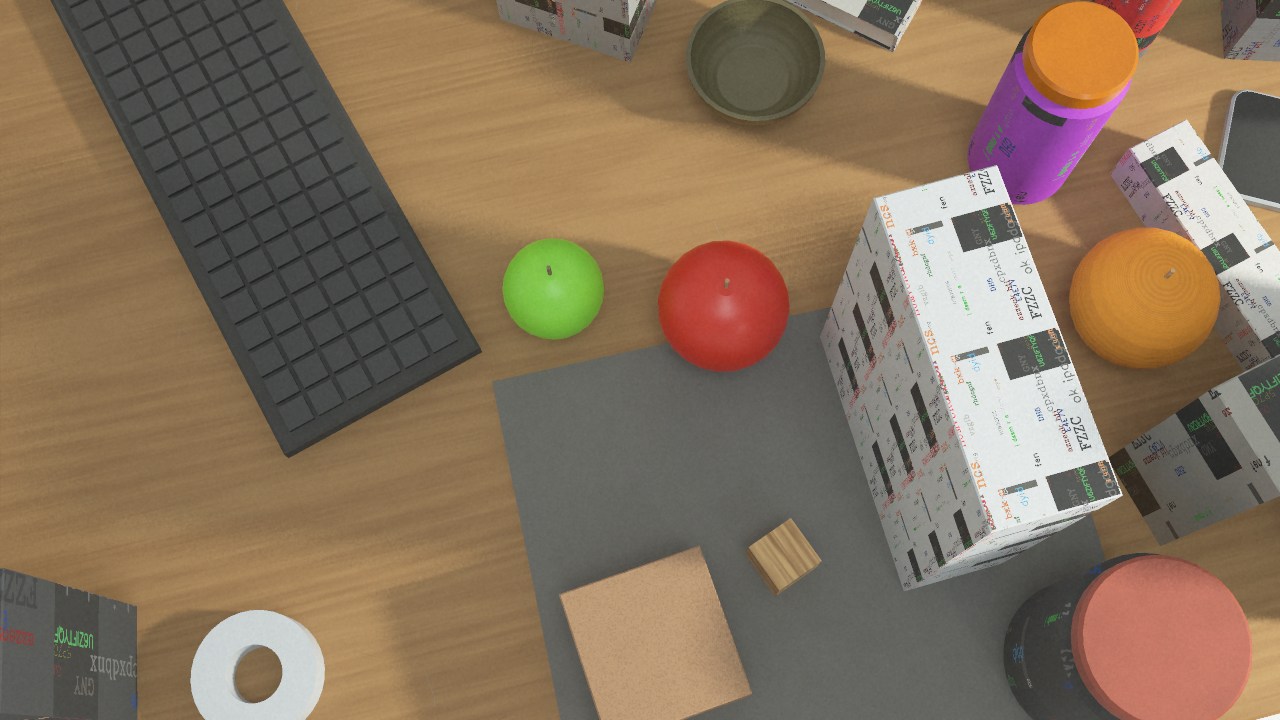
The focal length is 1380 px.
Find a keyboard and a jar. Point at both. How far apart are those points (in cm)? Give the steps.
Keyboard: at (272, 206), depth ≈ 84.7 cm
Jar: at (1054, 98), depth ≈ 72.9 cm
Gap across the image ≈ 44.6 cm
Depth gap = 84.7 - 72.9 = 11.8 cm
Straight-line distance = √(gap across the image² + depth gap²) = √(44.6² + 11.8²) = 46.1 cm
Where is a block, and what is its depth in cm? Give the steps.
Pixel: (783, 557)
Edges: (759, 574), (806, 540)
Size in pixels = √((806 - 759)² + (574 - 540)²) = 58 px
Real size ≈ 3.2 cm
Depth = focal length · real size / size in pixels = 1380 · 3.2 / 58 = 76.1 cm
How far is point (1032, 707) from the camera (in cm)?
74.6
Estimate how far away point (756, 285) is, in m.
0.772
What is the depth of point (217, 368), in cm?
83.6
